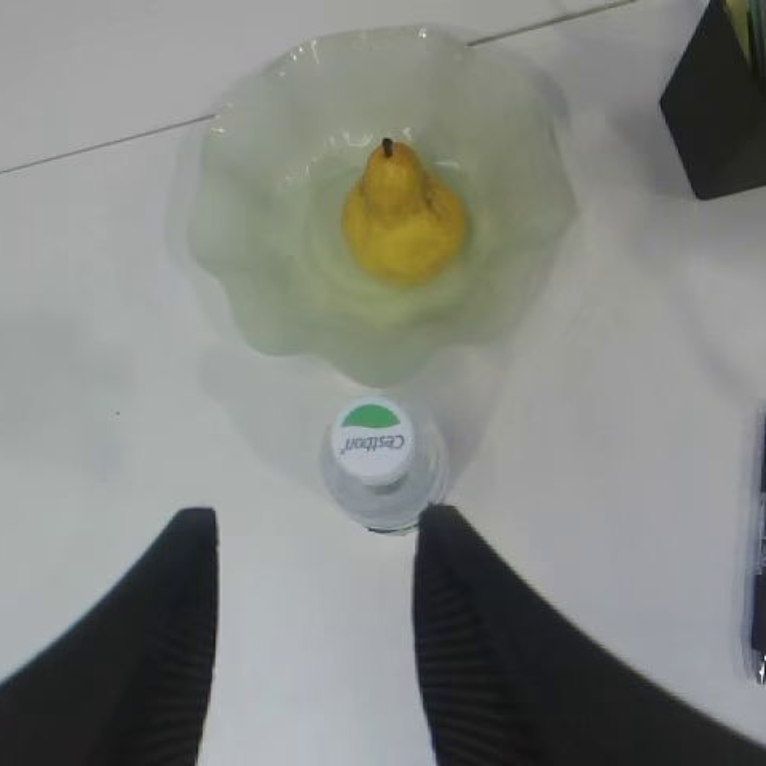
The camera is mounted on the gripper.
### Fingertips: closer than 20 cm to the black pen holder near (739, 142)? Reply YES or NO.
NO

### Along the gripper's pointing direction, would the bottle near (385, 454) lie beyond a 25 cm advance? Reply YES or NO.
NO

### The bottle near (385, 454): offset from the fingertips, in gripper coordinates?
2.8 cm right, 6.4 cm down and 15.6 cm forward

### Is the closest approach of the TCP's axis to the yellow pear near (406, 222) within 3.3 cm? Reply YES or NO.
NO

